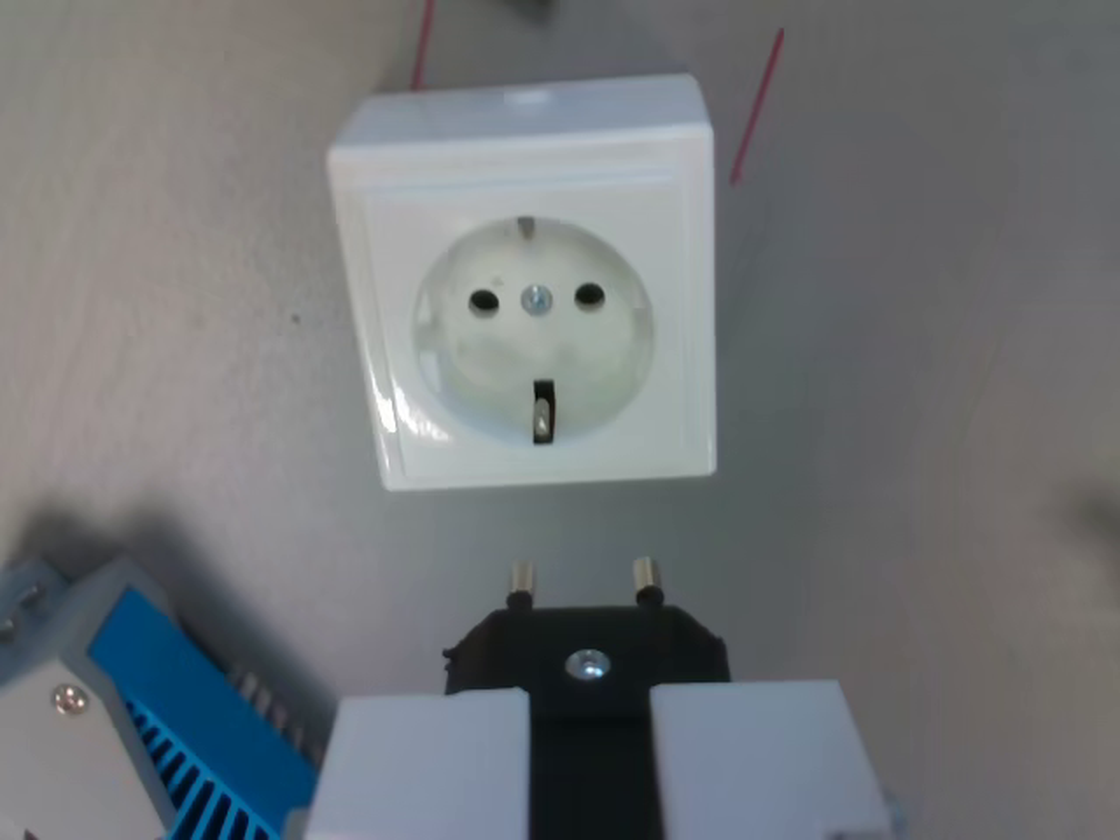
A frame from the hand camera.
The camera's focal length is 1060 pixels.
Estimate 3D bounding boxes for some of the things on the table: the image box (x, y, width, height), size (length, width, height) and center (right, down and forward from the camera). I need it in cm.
- white power socket: [329, 75, 387, 415]; [6.1, 5.9, 5.1]; [-0.4, -2.7, 19.6] cm

